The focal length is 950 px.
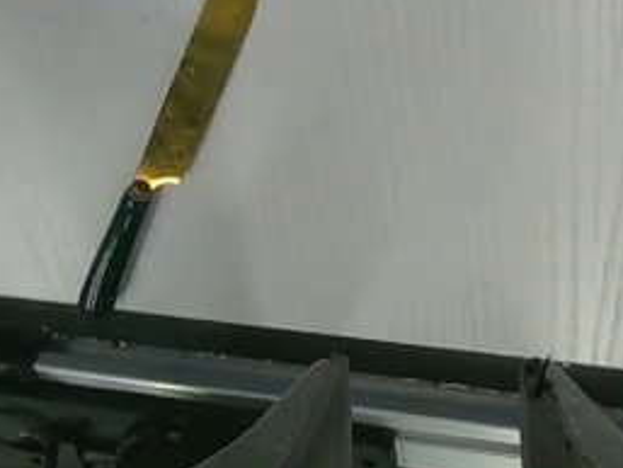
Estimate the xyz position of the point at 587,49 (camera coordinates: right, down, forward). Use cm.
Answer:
(8.1, -5.4, 27.0)

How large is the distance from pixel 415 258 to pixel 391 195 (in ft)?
0.096

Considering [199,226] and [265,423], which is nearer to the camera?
[265,423]

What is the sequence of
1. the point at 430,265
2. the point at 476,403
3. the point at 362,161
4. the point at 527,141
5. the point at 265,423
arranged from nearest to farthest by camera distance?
the point at 265,423, the point at 527,141, the point at 362,161, the point at 430,265, the point at 476,403

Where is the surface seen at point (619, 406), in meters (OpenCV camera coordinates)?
(0.132, 0.074, 0.393)

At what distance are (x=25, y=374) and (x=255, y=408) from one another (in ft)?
0.376

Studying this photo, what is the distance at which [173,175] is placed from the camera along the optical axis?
348mm

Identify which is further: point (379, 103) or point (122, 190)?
point (122, 190)

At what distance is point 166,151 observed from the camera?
1.119ft

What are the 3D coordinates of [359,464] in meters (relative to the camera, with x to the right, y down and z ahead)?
(0.023, 0.107, 0.436)

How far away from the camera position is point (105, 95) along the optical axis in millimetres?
337

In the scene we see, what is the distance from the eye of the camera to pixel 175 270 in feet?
1.271

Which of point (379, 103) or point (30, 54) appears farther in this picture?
point (30, 54)

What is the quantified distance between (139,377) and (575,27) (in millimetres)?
272

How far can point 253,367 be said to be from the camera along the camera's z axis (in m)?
0.441

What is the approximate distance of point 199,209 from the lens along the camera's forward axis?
0.361 meters

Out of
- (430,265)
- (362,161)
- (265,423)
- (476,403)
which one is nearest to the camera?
(265,423)

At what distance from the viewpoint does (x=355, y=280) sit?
0.363 meters

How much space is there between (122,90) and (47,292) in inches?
4.89

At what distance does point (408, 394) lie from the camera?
1.371 feet

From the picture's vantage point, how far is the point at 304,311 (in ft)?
1.255

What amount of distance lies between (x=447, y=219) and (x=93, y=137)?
13.0 cm

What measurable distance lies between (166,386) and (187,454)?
1.39 inches
